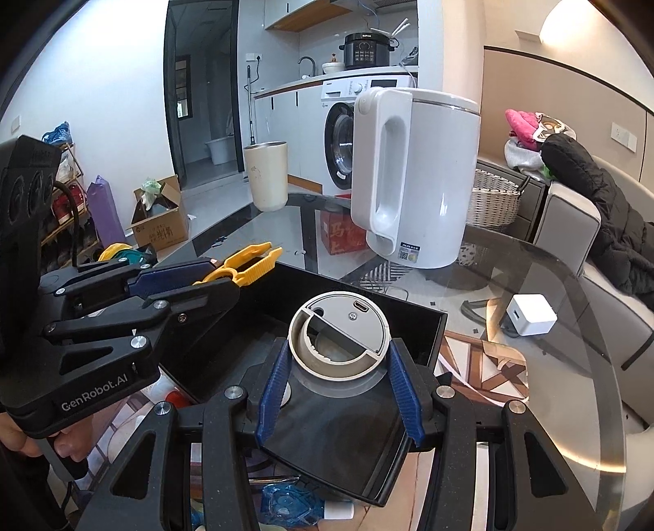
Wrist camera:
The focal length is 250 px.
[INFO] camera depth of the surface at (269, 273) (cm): 19.9
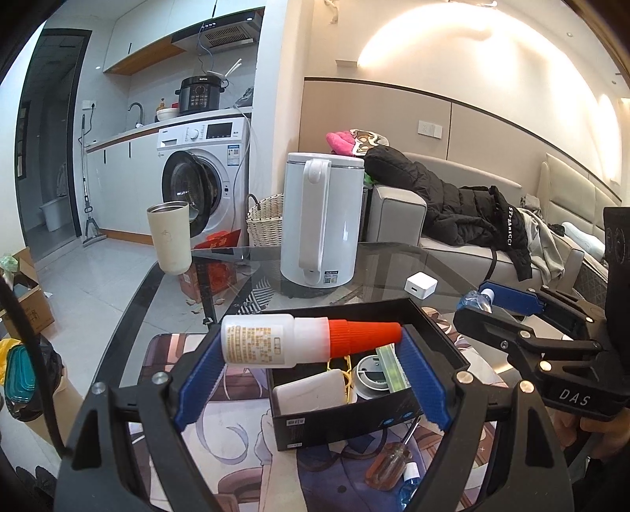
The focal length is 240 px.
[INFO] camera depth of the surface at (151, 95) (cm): 142.8
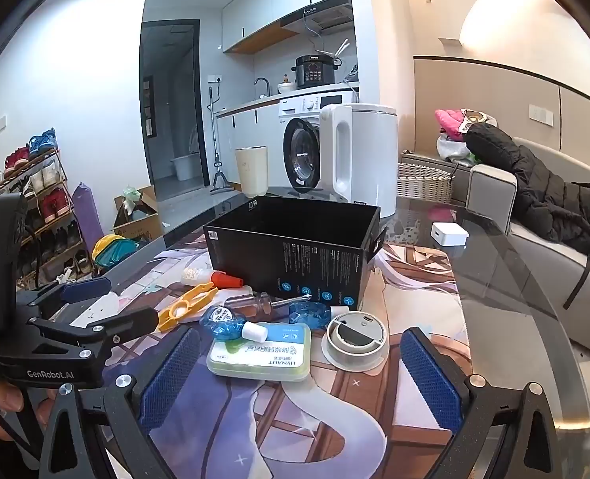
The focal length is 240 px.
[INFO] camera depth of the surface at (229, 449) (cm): 10.9
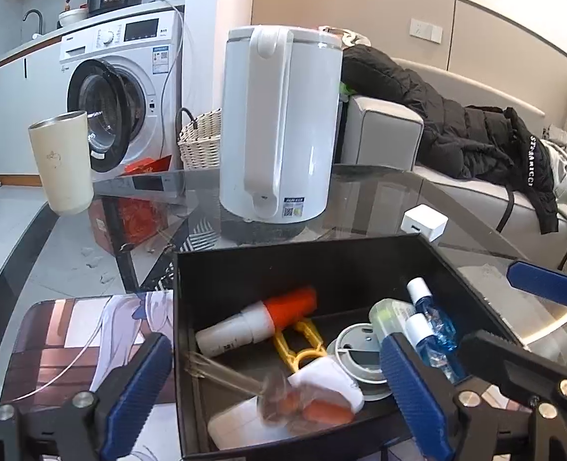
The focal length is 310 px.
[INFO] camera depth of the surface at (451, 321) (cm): 17.5
